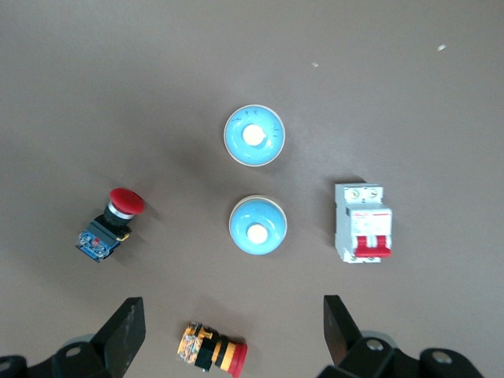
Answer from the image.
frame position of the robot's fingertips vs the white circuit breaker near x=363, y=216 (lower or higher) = lower
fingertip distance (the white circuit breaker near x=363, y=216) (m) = 0.158
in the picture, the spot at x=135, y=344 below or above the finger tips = below
